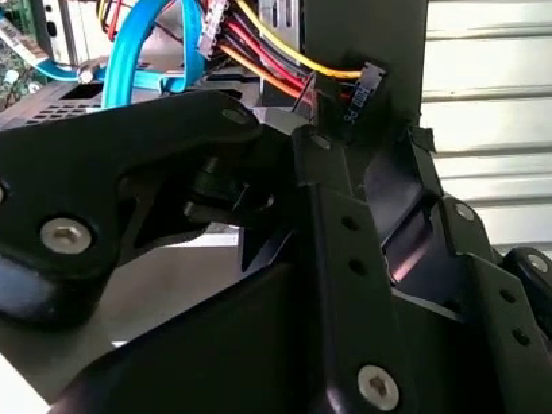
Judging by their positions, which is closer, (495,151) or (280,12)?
(280,12)

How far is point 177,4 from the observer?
31.0 centimetres

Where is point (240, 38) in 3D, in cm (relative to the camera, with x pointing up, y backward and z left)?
(5.1, -15.9, 1.0)

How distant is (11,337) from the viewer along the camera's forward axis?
6.7 cm

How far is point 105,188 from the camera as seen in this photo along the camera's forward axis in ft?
0.263

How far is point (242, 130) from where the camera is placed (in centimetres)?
10.9

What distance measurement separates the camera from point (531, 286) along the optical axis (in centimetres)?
11.2

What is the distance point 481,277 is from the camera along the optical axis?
0.314 feet

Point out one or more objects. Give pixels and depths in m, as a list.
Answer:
- black plug (361, 95): 0.151 m

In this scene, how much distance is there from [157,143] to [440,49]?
274mm

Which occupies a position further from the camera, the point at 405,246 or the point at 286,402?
the point at 405,246

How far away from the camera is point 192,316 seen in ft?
0.237

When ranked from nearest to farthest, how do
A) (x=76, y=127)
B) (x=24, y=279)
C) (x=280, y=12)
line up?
1. (x=24, y=279)
2. (x=76, y=127)
3. (x=280, y=12)

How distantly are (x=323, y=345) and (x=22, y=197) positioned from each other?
43 mm

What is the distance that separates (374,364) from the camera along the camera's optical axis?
68 mm

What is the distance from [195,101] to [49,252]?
0.051 m

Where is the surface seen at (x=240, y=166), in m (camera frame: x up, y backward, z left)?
(0.008, -0.109, 0.007)

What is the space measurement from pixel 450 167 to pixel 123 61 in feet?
0.850
